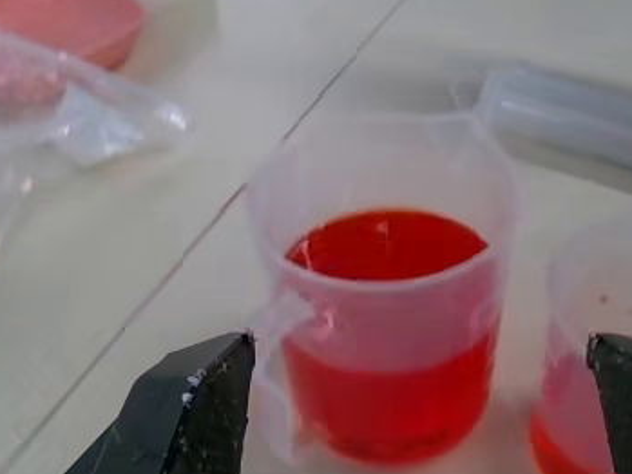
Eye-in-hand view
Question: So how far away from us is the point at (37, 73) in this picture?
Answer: 430 millimetres

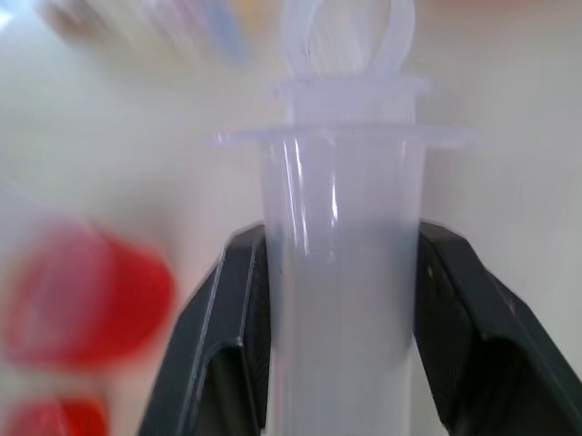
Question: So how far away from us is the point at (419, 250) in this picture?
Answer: 79 millimetres

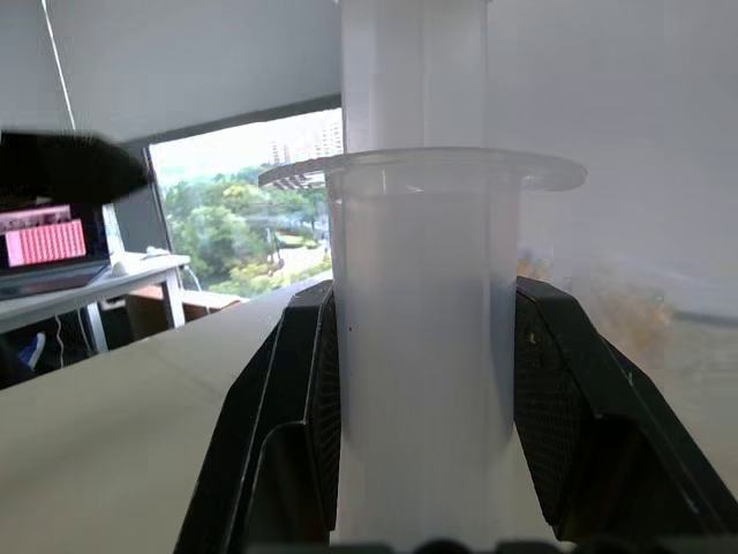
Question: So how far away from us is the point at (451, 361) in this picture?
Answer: 79 millimetres

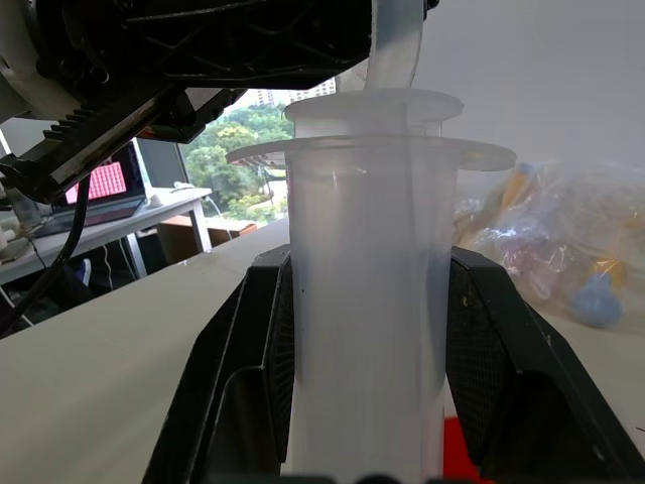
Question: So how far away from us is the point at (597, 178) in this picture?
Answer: 435 millimetres

